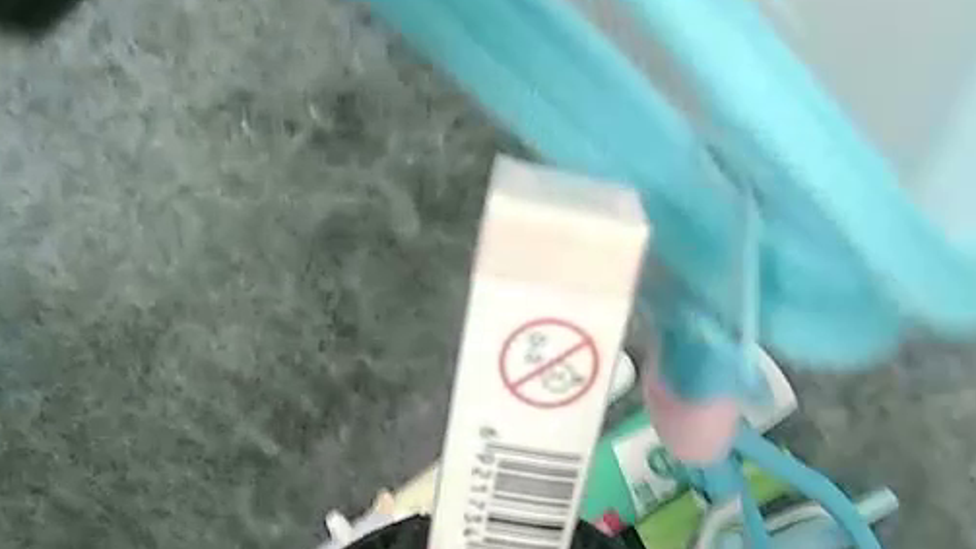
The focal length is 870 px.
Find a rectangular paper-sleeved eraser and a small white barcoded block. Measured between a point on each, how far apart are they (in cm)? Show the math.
Rectangular paper-sleeved eraser: pixel (557, 328), depth ≈ 9.8 cm
Small white barcoded block: pixel (530, 466), depth ≈ 10.8 cm
Gap across the image ≈ 1.6 cm
Depth gap = 10.8 - 9.8 = 1.0 cm
Total distance = √(gap across the image² + depth gap²) = √(1.6² + 1.0²) = 1.9 cm
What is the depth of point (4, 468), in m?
0.199
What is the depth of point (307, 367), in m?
0.200
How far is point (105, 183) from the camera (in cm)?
19.1
